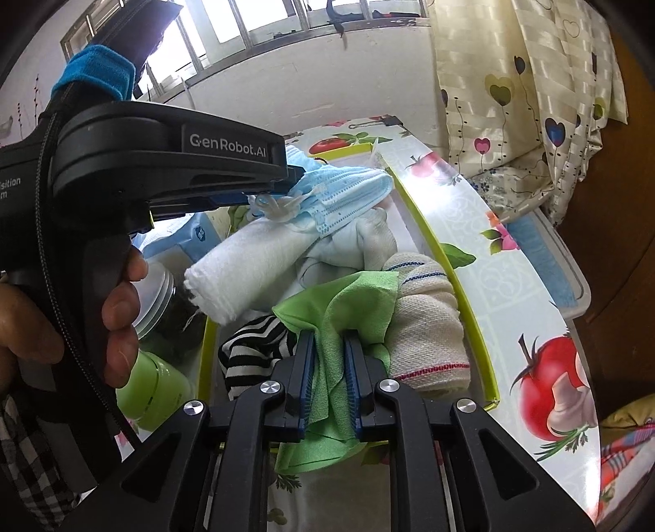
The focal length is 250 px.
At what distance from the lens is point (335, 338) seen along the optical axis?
4.15 inches

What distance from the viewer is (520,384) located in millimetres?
103

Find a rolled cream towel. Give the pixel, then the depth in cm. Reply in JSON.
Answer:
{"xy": [425, 327], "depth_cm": 9.7}

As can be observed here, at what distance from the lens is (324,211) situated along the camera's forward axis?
14.2cm

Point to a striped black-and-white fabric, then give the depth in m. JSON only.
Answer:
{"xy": [254, 339], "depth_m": 0.132}

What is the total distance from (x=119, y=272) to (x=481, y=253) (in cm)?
21.7

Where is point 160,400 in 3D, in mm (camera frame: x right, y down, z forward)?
(-101, 77, 115)

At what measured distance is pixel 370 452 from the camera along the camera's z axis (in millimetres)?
108

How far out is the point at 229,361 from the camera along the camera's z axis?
123mm

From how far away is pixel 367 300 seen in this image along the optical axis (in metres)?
0.11

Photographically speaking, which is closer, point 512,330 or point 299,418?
point 299,418

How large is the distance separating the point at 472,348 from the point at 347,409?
6.7 cm

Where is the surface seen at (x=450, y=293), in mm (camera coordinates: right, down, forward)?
(59, 9, 108)

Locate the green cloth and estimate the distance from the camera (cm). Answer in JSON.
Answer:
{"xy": [339, 303], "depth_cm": 11.0}

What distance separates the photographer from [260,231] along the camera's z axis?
0.14 m

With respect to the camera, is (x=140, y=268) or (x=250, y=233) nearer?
(x=140, y=268)

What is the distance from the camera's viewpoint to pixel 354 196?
13.9 centimetres

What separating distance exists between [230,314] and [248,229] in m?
0.05

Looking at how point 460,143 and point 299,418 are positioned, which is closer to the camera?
point 299,418

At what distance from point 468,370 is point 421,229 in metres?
0.10
